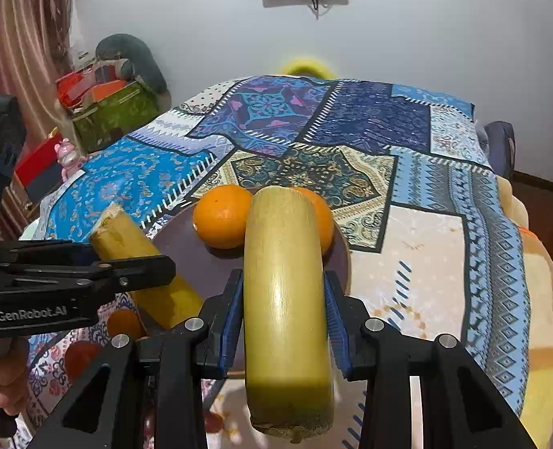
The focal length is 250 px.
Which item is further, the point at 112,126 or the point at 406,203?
the point at 112,126

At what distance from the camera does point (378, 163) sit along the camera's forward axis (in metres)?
0.316

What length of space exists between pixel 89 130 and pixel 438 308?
5.647ft

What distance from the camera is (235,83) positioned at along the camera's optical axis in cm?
48.6

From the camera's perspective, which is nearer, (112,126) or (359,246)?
(359,246)

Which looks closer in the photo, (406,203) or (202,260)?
(202,260)

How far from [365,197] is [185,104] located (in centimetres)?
41.2

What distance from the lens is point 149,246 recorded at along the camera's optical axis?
0.150 meters

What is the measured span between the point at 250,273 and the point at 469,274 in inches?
8.22

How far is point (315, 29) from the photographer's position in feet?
2.981

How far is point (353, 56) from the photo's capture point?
3.151 ft

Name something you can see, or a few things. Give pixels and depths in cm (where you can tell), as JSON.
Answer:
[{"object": "blue patchwork cloth", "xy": [430, 257], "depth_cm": 20.4}, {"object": "dark purple plate", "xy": [184, 241], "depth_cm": 24.5}, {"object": "red fruit", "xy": [81, 358]}, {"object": "green box", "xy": [115, 111], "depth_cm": 109.9}]

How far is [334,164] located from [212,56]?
123.6 cm

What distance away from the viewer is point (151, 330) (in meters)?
0.171

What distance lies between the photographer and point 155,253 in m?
0.152

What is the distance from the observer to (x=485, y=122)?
3.009 feet

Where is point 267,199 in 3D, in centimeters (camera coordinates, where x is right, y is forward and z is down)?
(-0.5, 12.4, -1.3)

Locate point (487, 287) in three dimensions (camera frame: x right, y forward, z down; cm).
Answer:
(19.8, 16.7, 6.2)
